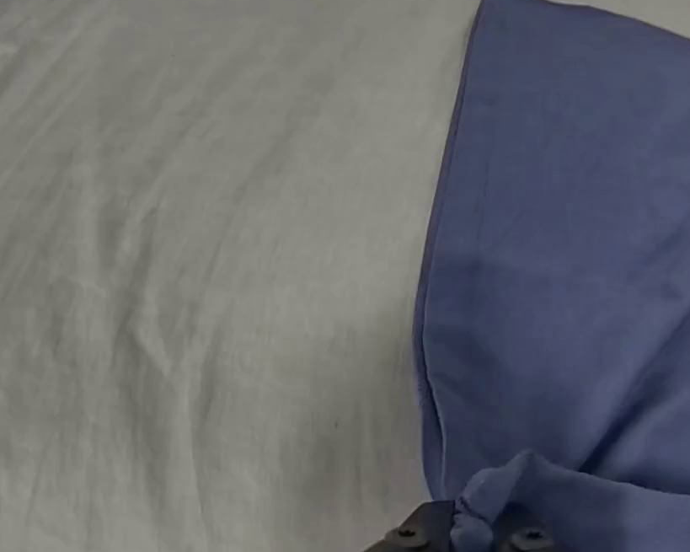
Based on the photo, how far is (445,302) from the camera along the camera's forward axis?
0.653 ft

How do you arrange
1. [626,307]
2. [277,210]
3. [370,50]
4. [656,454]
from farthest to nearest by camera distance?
[370,50]
[277,210]
[626,307]
[656,454]

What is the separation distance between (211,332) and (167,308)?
1.08 inches

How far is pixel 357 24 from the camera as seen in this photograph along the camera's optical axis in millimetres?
348

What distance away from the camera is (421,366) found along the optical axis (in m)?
0.183

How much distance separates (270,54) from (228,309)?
0.704 feet

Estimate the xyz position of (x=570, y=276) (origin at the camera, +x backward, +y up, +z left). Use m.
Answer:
(-0.200, 0.001, -0.102)

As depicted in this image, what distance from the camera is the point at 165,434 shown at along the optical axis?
0.177 m

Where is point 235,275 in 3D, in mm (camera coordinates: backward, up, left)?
(-218, 1, 50)

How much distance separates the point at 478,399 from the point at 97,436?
0.515 ft

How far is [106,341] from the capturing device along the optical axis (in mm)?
205

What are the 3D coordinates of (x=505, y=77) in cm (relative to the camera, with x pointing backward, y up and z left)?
(-29.1, 13.6, -10.2)

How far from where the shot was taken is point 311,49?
1.084 feet

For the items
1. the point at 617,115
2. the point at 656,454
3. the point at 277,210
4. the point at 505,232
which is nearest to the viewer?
the point at 656,454

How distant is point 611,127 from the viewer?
0.257 m

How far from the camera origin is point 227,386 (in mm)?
187

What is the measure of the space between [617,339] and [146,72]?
369 mm

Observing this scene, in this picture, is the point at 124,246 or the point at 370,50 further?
the point at 370,50

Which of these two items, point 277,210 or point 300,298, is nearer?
point 300,298

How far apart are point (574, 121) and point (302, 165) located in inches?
6.54

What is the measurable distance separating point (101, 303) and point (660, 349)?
0.259m

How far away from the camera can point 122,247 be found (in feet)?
0.776
